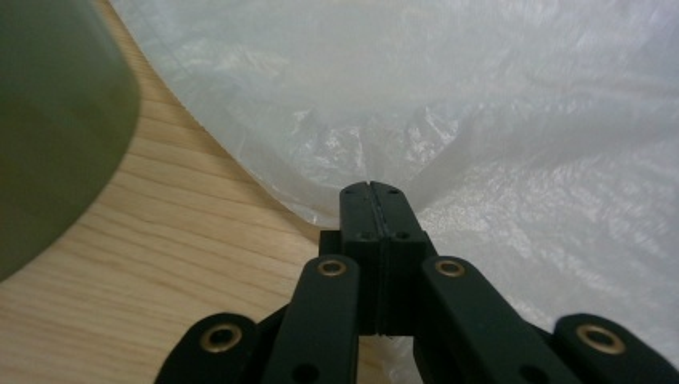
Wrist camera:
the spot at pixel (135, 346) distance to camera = 10.8 cm.
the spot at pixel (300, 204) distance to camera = 10.9 cm.
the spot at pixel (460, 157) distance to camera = 11.3 cm.
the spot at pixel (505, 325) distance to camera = 5.6 cm.
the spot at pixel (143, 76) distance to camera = 17.5 cm.
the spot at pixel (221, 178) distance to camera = 13.7 cm.
